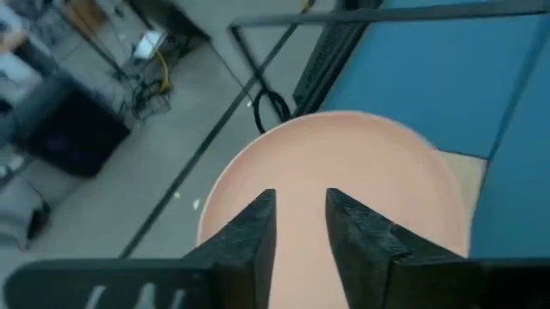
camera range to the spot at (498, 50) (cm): 32.6
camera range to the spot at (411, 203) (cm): 21.4
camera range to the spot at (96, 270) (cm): 3.4
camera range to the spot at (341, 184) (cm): 24.8
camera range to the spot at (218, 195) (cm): 24.5
